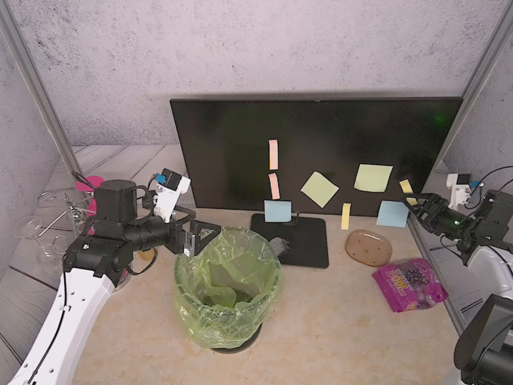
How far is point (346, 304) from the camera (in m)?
0.98
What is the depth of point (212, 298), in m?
0.94
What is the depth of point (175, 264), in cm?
74.7
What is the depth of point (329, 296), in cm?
99.5
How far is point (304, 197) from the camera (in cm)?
90.2
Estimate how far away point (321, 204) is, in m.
0.89
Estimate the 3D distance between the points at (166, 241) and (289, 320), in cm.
49.3
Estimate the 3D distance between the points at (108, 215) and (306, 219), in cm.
78.0
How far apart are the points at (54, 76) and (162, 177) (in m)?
0.58
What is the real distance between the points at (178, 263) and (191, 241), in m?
0.17
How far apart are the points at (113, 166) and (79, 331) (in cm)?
81.8
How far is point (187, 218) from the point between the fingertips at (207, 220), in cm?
5.2
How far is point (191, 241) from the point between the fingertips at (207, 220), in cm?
10.5
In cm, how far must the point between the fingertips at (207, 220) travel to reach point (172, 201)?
10.8
